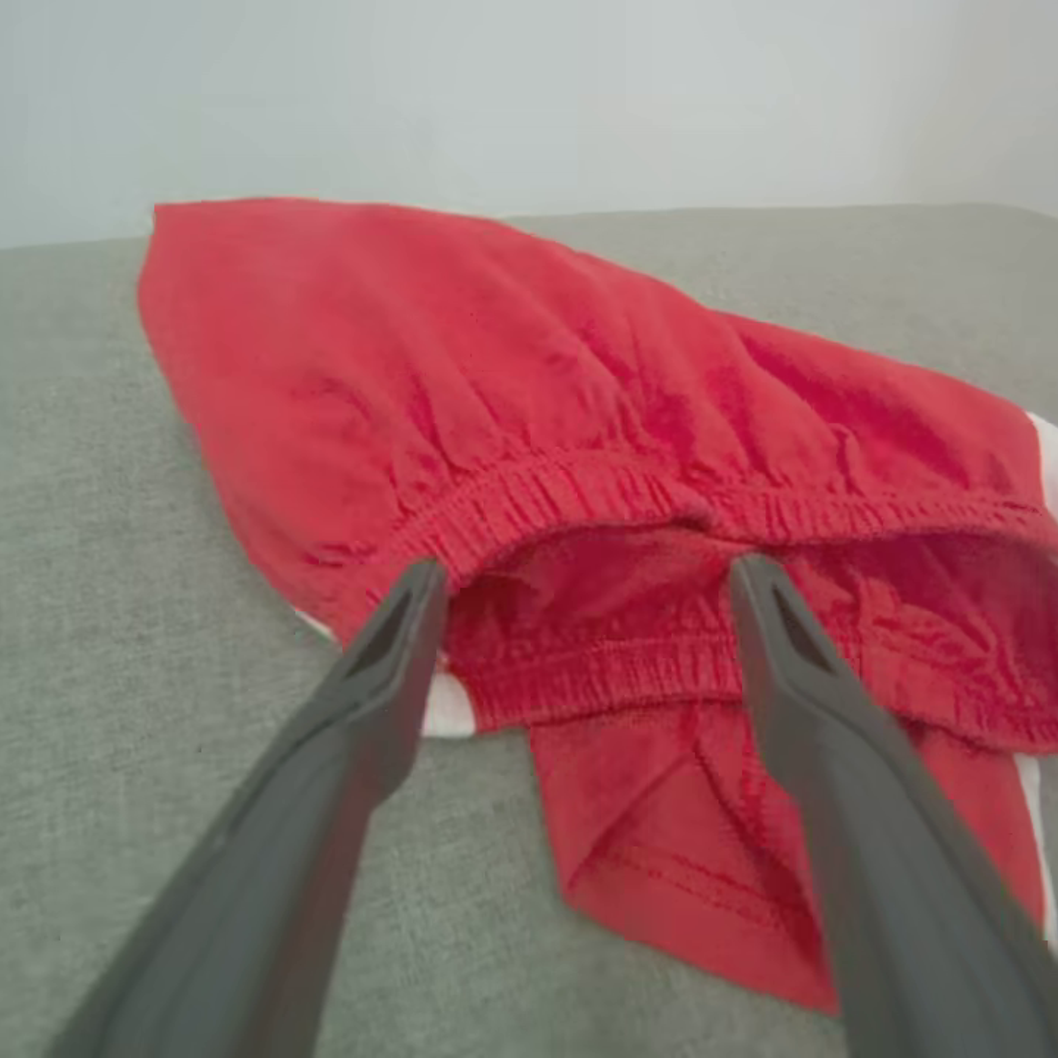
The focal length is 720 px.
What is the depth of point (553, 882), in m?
0.147
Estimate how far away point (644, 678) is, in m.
0.167
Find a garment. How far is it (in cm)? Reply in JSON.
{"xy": [579, 398], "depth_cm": 15.6}
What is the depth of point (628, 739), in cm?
16.5
